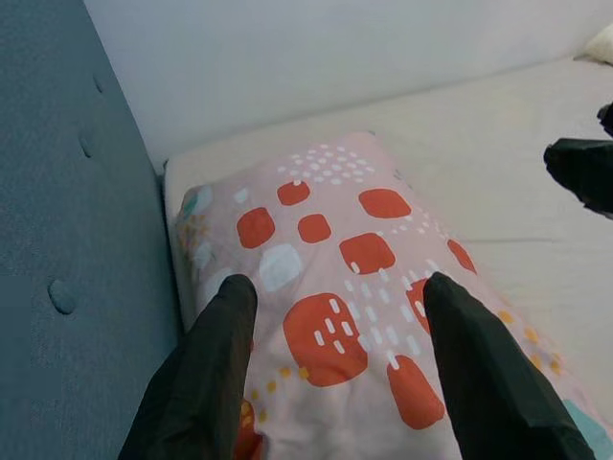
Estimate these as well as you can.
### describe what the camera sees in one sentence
A pink patterned fabric item with red, white and yellow shapes lies on a cream bed next to a blue-grey upholstered headboard, with dark gripper fingers in front.

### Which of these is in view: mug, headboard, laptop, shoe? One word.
Headboard

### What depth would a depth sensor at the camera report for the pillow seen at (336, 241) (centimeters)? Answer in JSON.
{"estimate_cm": 41.5}

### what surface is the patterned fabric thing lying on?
a cream-colored bed

